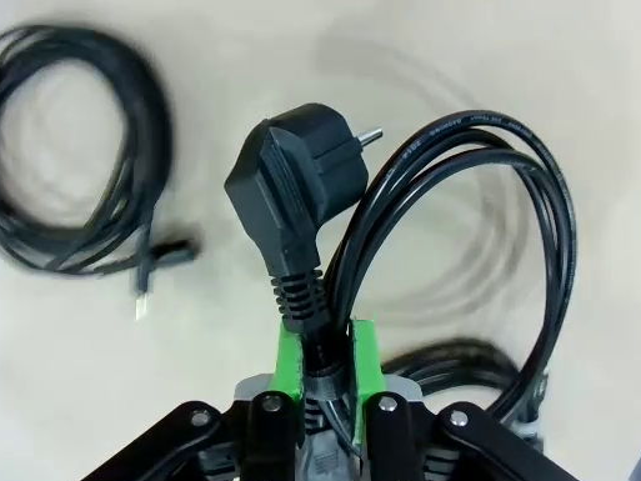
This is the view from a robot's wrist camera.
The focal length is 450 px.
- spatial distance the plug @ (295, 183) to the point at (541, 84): 17.8 cm
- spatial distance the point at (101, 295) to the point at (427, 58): 22.5 cm
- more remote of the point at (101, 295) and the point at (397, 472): the point at (101, 295)
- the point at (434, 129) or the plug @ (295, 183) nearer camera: the plug @ (295, 183)
